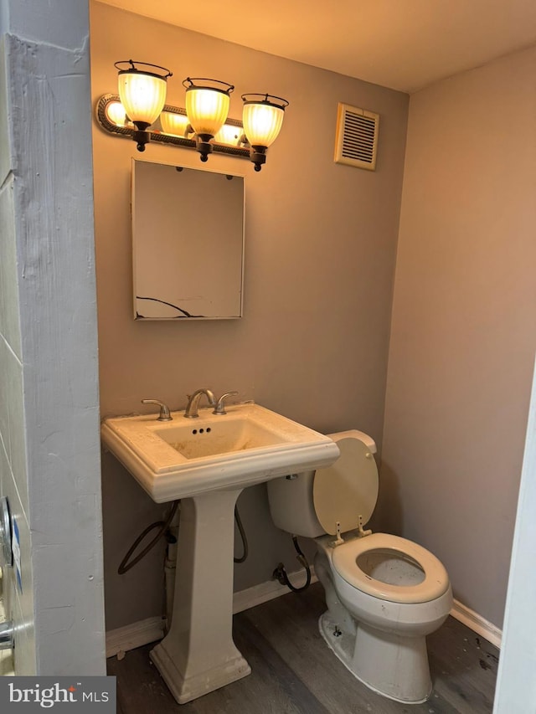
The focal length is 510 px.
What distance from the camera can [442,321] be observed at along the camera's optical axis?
222cm

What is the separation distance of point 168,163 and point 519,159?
4.22 feet

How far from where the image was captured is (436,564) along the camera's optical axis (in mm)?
1891

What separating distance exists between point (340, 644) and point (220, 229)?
167cm

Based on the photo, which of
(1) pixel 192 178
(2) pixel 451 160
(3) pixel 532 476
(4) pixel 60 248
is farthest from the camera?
(2) pixel 451 160

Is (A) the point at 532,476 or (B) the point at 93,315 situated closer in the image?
(A) the point at 532,476

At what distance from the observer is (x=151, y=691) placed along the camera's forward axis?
1760 mm

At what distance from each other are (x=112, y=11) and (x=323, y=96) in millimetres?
850

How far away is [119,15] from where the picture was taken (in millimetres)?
1606

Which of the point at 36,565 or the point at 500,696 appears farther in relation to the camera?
the point at 36,565

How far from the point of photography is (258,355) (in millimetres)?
2090

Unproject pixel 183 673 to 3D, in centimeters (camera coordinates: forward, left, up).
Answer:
(177, 29, -110)

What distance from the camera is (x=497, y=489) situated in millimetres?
2043

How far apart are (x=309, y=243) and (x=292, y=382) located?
59 centimetres

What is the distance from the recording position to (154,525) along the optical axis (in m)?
1.93

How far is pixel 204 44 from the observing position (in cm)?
178

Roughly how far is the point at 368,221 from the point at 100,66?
1.24 metres

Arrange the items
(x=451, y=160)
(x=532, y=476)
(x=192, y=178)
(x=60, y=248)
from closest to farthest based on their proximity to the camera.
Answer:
(x=532, y=476) → (x=60, y=248) → (x=192, y=178) → (x=451, y=160)

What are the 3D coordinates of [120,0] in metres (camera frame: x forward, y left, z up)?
(1.56, 0.45, 1.09)

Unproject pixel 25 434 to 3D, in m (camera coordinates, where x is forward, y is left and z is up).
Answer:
(0.69, 0.33, -0.10)

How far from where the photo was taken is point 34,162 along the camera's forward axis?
2.12 ft

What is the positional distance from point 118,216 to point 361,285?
44.0 inches

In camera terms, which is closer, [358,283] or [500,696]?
[500,696]
